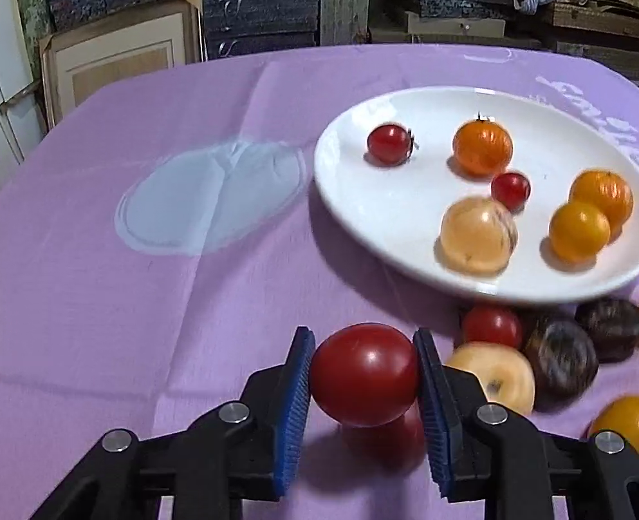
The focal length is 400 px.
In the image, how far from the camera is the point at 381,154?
0.964 ft

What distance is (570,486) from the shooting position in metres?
0.058

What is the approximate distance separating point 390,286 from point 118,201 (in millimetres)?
252

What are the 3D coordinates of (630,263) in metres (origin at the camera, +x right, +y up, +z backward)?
(0.184, -0.005, -0.183)

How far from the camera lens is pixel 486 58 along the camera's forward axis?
1.736 ft

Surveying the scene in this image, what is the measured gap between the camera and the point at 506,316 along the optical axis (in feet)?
0.574

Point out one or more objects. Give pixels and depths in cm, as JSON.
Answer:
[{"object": "purple tablecloth", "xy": [104, 288], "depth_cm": 24.9}, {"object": "red tomato", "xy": [362, 372], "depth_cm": 10.2}]

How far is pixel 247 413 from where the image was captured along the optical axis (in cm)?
8.0

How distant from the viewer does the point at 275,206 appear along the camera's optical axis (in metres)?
0.293

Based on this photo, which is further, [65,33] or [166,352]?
[65,33]

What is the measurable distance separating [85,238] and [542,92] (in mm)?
550

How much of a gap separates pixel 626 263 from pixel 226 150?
1.127 ft

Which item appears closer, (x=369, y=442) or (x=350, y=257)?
(x=369, y=442)

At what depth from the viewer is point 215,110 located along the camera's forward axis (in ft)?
1.434

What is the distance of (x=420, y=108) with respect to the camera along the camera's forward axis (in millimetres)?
338

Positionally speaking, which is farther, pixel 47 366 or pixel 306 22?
pixel 306 22

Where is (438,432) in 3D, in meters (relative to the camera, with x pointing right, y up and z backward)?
(0.025, -0.037, -0.077)

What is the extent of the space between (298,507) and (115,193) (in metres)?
0.307
